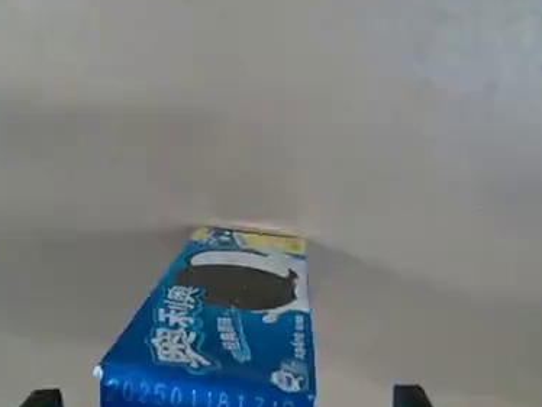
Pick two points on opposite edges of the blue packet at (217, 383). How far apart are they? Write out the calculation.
Physical size ≈ 6.1 cm
Opposite edges: (99, 382), (316, 384)
Apparent size = √((316 - 99)² + (384 - 382)²) = 217 px
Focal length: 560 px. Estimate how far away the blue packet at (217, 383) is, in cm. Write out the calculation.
Depth = focal length × physical size / apparent size = 560 × 6.1 / 217 = 15.7 cm
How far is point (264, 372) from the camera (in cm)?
16.3
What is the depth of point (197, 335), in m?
0.182
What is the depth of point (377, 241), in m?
0.316
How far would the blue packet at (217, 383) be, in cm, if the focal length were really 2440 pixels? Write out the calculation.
Depth = focal length × physical size / apparent size = 2440 × 6.1 / 217 = 68.6 cm
